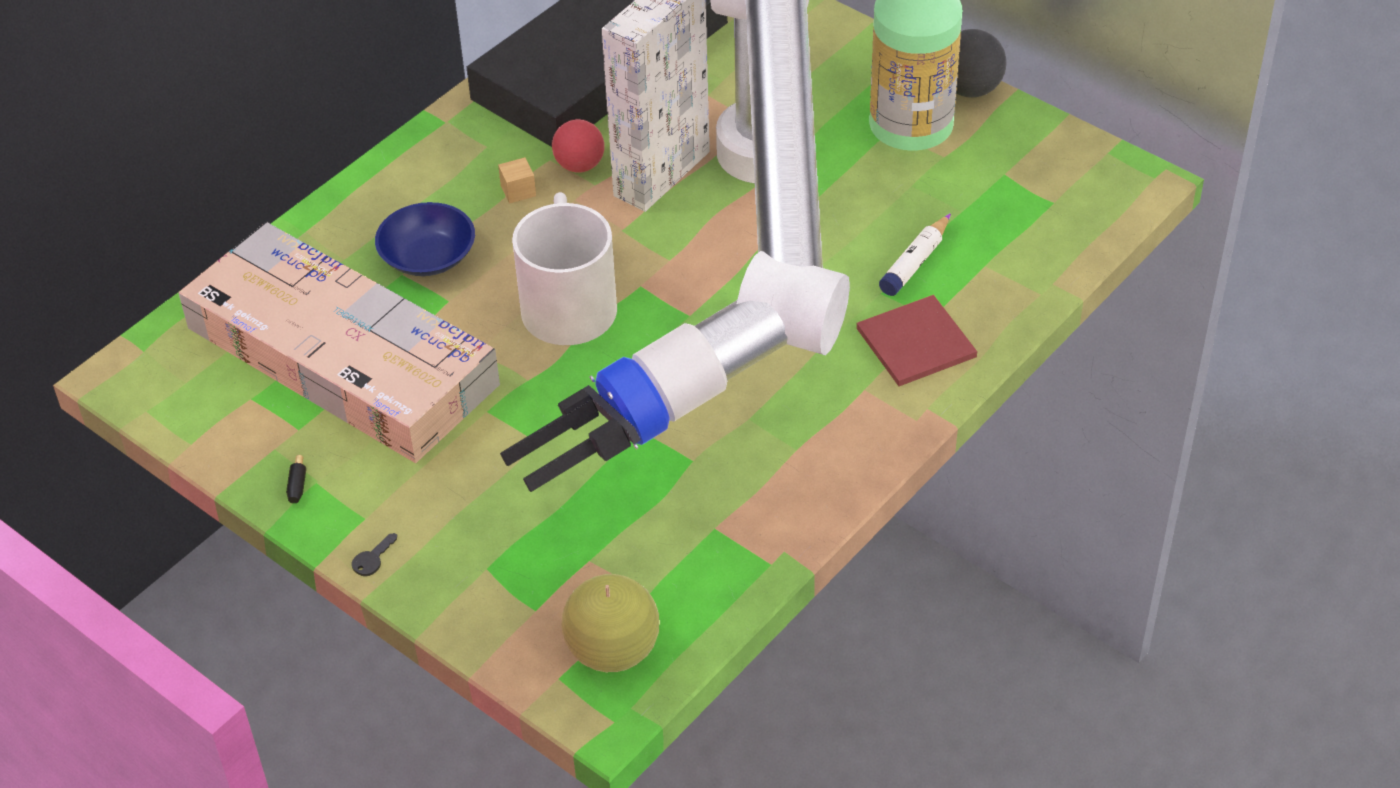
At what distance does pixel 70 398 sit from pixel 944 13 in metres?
0.735

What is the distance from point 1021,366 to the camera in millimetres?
1722

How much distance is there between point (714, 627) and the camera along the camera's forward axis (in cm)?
156.1

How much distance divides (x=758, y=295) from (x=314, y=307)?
14.44 inches

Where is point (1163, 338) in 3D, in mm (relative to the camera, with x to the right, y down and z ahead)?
(420, -50, 2068)

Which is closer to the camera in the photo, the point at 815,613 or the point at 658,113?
the point at 658,113

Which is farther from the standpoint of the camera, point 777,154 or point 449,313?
point 449,313

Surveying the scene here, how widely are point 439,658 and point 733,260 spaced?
0.429 m

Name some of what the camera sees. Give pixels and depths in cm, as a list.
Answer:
- bowl (425,238): 181.8 cm
- tile (916,340): 172.7 cm

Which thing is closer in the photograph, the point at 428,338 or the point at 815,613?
the point at 428,338

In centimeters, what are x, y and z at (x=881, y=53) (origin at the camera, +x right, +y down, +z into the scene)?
(14.5, -27.2, 182.4)

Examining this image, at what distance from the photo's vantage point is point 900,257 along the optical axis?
1.776m

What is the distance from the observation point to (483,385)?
169.5cm

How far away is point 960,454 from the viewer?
7.827ft

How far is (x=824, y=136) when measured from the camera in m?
1.894

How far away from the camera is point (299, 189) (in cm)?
237.9

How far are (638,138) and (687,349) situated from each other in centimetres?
29.8

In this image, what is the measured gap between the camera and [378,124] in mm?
2432
